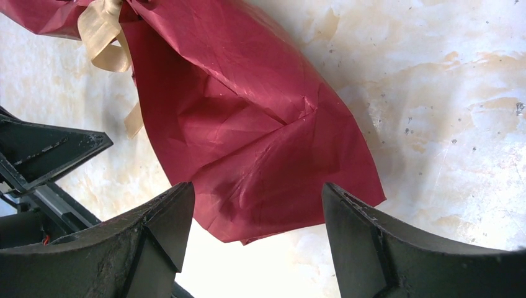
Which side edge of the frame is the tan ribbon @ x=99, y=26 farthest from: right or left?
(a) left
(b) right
b
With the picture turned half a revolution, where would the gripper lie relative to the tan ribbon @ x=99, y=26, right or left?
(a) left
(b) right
a
